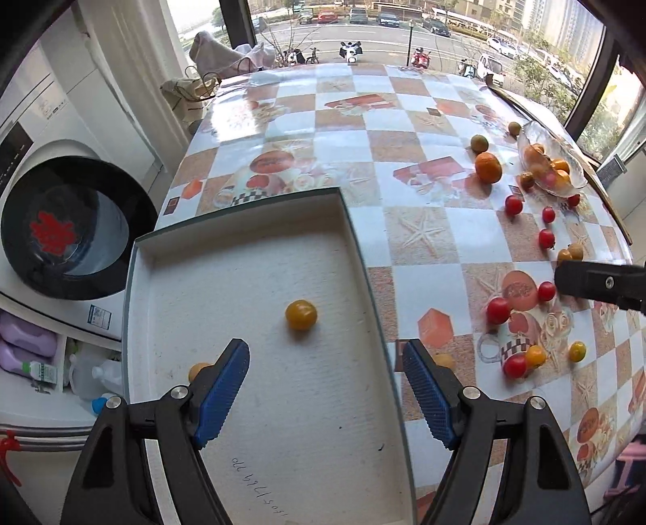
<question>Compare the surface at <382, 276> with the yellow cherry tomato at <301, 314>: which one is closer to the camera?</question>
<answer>yellow cherry tomato at <301, 314></answer>
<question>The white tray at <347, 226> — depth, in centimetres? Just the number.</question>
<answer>19</answer>
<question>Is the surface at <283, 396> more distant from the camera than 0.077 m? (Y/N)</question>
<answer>Y</answer>
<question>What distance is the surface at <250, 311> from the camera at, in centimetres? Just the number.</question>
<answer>19</answer>
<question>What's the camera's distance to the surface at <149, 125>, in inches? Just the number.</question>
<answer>27</answer>
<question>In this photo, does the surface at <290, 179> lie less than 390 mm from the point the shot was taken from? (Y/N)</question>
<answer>Y</answer>
